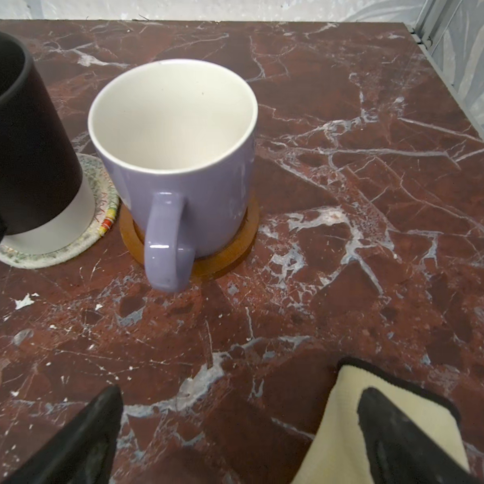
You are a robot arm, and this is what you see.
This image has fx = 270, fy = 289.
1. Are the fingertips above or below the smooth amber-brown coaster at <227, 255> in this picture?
below
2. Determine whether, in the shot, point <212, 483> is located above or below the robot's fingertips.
below
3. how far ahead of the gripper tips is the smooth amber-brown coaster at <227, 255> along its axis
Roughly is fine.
0.11m
